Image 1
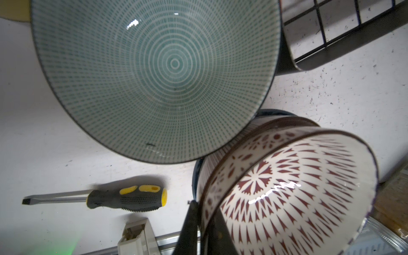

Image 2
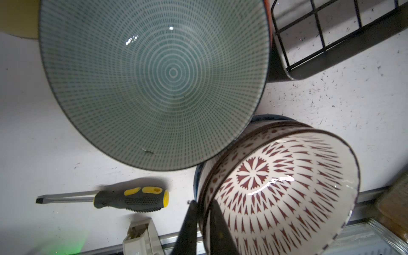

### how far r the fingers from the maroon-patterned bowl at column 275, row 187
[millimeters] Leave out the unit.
94

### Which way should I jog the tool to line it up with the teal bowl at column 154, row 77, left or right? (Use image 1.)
left

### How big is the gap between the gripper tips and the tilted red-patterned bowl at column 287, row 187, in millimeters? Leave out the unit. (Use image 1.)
89

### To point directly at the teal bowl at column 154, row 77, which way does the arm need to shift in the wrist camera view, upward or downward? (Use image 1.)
up

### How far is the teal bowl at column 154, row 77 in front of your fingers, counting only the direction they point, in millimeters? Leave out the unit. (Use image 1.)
53

